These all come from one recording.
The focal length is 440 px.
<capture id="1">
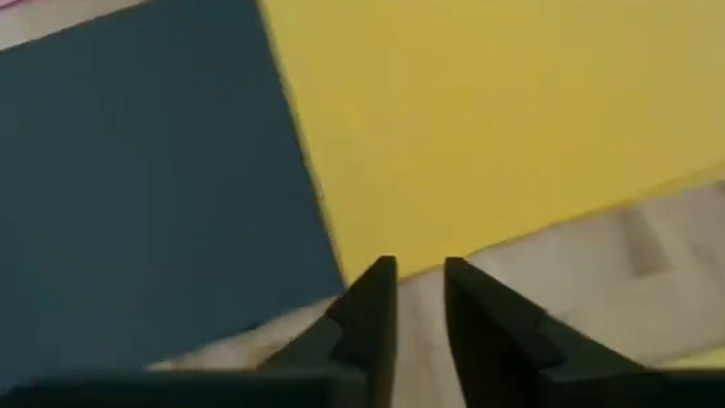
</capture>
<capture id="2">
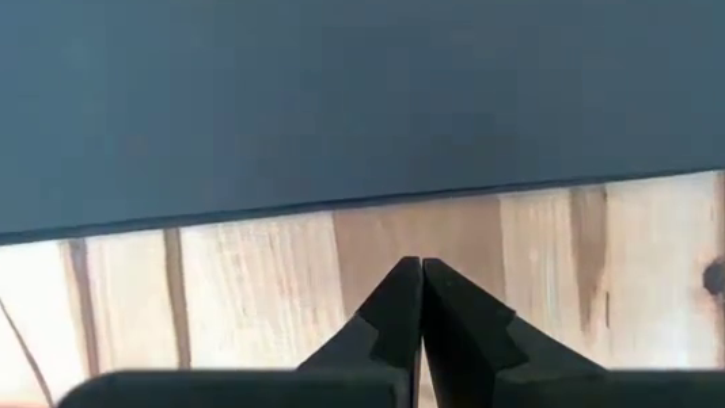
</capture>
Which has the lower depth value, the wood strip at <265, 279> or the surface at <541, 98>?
The nearer one is the surface at <541, 98>.
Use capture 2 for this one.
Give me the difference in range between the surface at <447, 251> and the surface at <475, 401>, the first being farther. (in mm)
Something like 48 millimeters.
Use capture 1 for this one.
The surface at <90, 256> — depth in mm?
Close to 266 millimeters.
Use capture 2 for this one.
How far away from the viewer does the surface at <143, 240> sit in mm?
Maybe 136 millimeters.
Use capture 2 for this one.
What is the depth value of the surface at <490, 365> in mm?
It's roughly 60 millimeters from the lens.
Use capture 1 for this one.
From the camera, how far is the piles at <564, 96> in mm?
I'd estimate 241 millimeters.
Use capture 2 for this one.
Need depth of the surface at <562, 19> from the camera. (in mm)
Estimated at 101 millimeters.
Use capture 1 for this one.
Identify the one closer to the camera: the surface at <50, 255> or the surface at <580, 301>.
The closer one is the surface at <580, 301>.
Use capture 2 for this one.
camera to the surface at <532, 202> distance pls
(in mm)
110 millimeters.
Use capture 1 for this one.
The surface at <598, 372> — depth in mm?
I'd estimate 54 millimeters.
